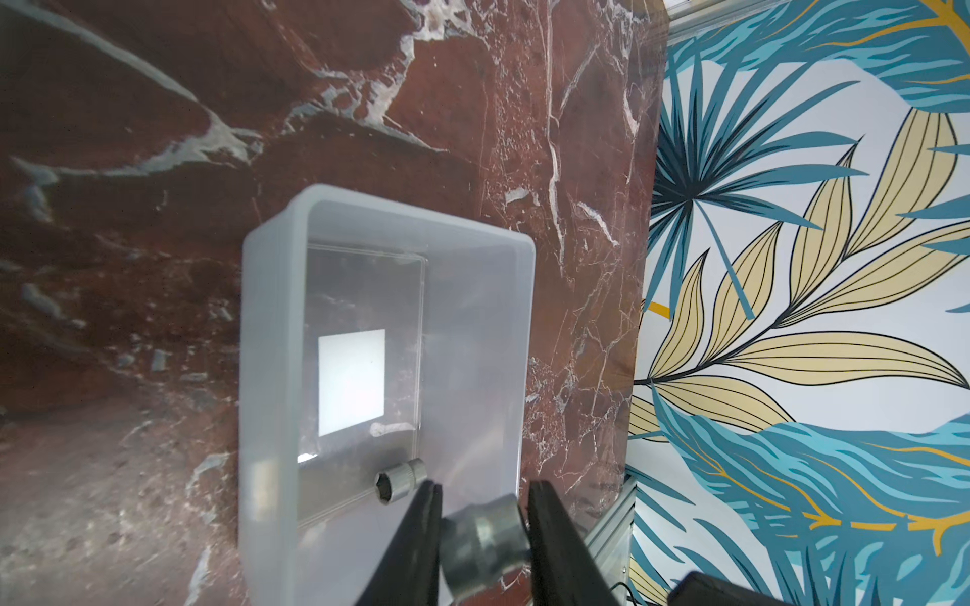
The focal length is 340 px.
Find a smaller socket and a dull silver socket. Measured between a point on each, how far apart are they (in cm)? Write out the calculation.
Smaller socket: pixel (402, 479), depth ≈ 18.3 cm
Dull silver socket: pixel (485, 540), depth ≈ 8.0 cm
Gap across the image ≈ 5.7 cm
Depth gap = 18.3 − 8.0 = 10.3 cm
Straight-line distance = √(gap across the image² + depth gap²) = √(5.7² + 10.3²) = 11.8 cm
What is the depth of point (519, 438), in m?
0.168
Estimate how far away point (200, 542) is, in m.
0.132
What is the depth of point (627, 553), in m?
0.603
